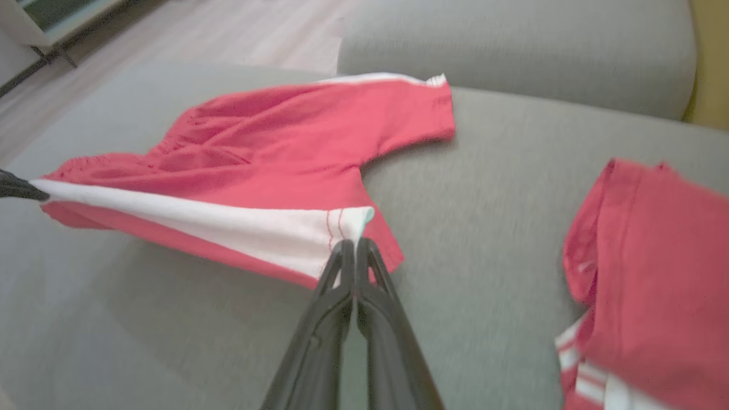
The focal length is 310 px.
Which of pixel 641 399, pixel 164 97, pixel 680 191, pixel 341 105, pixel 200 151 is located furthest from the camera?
pixel 164 97

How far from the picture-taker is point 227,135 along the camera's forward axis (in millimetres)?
304

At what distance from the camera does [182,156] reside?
279mm

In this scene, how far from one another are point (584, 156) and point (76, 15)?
2379 millimetres

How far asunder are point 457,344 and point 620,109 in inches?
17.77

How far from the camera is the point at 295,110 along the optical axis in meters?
0.330

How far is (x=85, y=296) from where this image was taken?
10.54 inches

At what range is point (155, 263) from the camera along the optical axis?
0.270m

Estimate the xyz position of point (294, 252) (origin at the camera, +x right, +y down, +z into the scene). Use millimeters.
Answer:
(-39, 27, 168)

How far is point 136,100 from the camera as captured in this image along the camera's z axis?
0.469 metres

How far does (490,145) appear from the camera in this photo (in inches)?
11.75

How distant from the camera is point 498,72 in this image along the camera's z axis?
1.583 feet

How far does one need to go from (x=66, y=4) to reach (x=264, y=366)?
2.341 metres

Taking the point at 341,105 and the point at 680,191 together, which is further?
the point at 341,105

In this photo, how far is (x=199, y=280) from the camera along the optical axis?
25.1 centimetres

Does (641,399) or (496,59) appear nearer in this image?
(641,399)

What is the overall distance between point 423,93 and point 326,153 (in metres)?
0.137

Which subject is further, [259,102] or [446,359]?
[259,102]

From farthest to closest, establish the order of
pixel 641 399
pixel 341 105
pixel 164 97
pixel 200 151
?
pixel 164 97
pixel 341 105
pixel 200 151
pixel 641 399

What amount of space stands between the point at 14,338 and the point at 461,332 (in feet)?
1.387

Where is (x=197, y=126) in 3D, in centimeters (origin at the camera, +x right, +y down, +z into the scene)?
(-17.5, -8.2, 31.8)

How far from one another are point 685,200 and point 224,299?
33.3 centimetres

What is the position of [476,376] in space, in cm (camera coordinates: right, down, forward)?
(7.0, 10.7, 18.5)
